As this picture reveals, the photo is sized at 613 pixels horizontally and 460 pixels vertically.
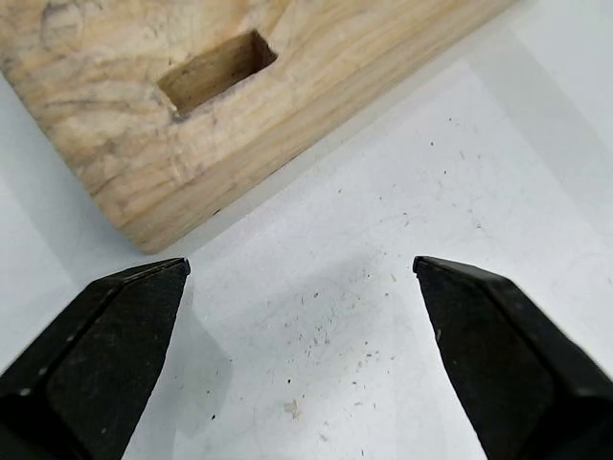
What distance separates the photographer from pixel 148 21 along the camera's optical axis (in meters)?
0.082

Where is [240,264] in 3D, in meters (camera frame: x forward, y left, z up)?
(0.107, 0.023, -0.006)

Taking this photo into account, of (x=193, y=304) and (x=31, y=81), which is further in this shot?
(x=193, y=304)

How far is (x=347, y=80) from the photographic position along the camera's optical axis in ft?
0.305

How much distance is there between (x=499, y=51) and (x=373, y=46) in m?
0.095

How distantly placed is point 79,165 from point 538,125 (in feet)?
0.600

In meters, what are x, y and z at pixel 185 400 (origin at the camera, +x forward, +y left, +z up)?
(0.096, 0.039, -0.050)

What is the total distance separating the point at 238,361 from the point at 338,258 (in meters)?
0.052

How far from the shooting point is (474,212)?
12.3cm

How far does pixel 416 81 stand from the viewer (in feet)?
0.439

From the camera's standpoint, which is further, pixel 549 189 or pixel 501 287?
pixel 549 189

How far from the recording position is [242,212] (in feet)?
0.367

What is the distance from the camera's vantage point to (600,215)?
130 millimetres

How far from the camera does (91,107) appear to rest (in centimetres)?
7.5

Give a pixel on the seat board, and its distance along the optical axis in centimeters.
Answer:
[144,114], 7.7 centimeters

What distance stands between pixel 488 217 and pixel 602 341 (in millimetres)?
67

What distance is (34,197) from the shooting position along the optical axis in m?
0.103

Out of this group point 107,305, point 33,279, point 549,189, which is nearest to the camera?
point 107,305
